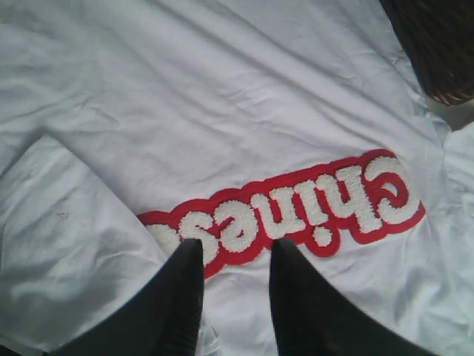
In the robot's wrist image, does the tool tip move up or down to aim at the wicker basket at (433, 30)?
Up.

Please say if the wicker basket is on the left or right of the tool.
Right.

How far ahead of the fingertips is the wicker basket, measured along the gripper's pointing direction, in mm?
343 mm.

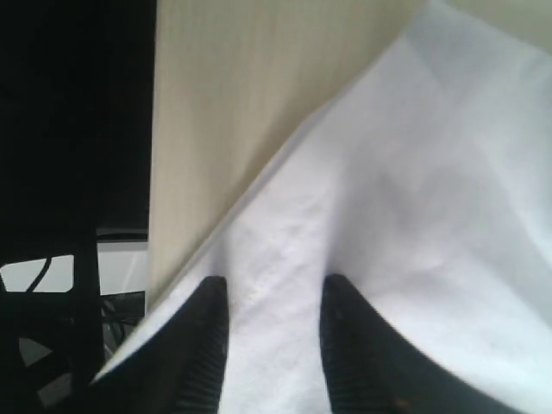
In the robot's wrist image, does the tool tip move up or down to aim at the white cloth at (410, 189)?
Up.

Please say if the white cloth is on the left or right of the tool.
Right.

